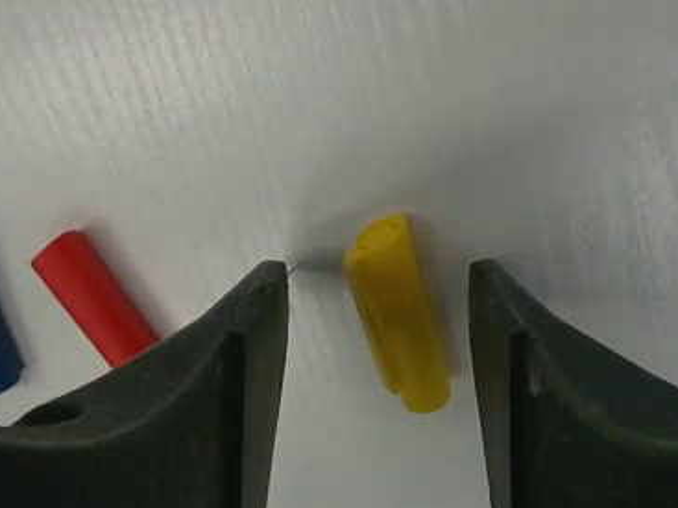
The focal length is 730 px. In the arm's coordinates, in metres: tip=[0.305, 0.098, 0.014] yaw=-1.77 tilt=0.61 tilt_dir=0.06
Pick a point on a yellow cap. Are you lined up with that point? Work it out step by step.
Yellow cap: at (381, 265)
Where the gripper would land if it went straight down: (378, 276)
Error right in the image ≈ 0.001 m
Error up in the image ≈ 0.004 m
Image right, in the arm's axes = (cos(yaw), sin(yaw)) = (cos(-1.77), sin(-1.77)) = (-0.198, -0.980)
Image up, in the arm's axes = (-sin(yaw), cos(yaw)) = (0.980, -0.198)
Move = error right * image right + error up * image up = 0.001 * (-0.198, -0.980) + 0.004 * (0.980, -0.198) = (0.004, -0.002) m
Goal = tip + move = (0.305, 0.098) + (0.004, -0.002) = (0.309, 0.096) m
Length of the move = sqrt(0.004^2 + (-0.002)^2) = 0.004 m
Lined up (within 0.02 m)? 0.004 < 0.02, so yes
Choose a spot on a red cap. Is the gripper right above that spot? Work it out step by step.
Red cap: at (69, 265)
Where the gripper would land if it went straight down: (378, 276)
Error right in the image ≈ -0.066 m
Error up in the image ≈ 0.000 m
Image right, in the arm's axes = (cos(yaw), sin(yaw)) = (cos(-1.77), sin(-1.77)) = (-0.198, -0.980)
Image up, in the arm's axes = (-sin(yaw), cos(yaw)) = (0.980, -0.198)
Move = error right * image right + error up * image up = -0.066 * (-0.198, -0.980) + 0.000 * (0.980, -0.198) = (0.013, 0.065) m
Goal = tip + move = (0.305, 0.098) + (0.013, 0.065) = (0.318, 0.163) m
Length of the move = sqrt(0.013^2 + 0.065^2) = 0.066 m
Lined up (within 0.02 m)? 0.066 >= 0.02, so no
